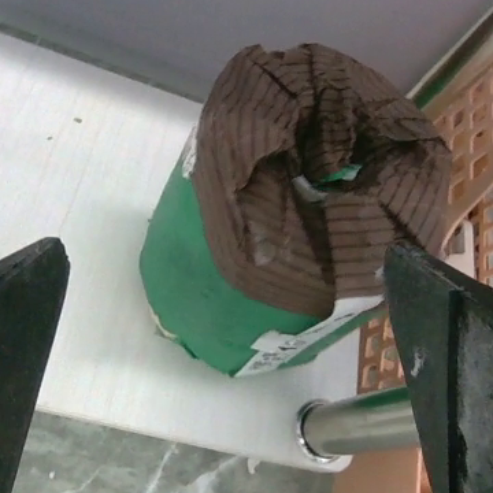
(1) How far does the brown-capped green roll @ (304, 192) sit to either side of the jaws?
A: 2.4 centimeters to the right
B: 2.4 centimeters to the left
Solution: A: 2.4 centimeters to the right
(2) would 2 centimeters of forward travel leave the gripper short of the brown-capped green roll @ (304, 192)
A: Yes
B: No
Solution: A: Yes
